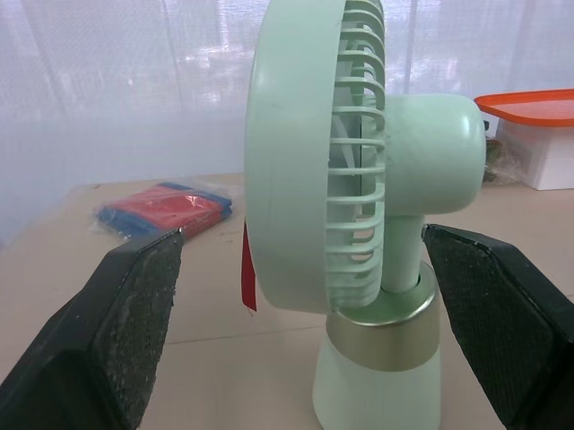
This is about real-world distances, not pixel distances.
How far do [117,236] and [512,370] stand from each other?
1.501 ft

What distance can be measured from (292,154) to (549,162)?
513 mm

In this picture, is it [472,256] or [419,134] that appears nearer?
[472,256]

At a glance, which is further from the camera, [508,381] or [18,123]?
[18,123]

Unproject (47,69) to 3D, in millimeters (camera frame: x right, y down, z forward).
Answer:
(-435, -268, 630)

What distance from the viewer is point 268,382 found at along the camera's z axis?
236mm

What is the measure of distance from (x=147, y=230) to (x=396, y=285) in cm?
32.2

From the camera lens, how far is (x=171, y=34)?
633 mm

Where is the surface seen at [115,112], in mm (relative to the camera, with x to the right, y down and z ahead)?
(-331, -200, 672)

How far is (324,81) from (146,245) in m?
0.059

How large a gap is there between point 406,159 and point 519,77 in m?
0.822

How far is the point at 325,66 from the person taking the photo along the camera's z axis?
9.1 cm

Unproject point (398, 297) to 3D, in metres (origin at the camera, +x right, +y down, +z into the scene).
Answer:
(0.055, 0.040, 0.171)

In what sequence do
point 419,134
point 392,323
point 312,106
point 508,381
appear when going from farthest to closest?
point 392,323, point 419,134, point 312,106, point 508,381

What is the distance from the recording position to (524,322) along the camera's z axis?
6.3cm

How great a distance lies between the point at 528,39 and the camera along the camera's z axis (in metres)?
0.718

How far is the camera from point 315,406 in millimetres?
218

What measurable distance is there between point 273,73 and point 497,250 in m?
0.069

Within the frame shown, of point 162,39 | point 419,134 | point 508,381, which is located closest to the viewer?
point 508,381

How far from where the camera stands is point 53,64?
2.061 ft

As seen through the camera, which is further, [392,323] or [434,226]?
[392,323]

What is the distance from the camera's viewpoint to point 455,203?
0.449 ft

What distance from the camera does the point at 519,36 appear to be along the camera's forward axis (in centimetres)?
71.3
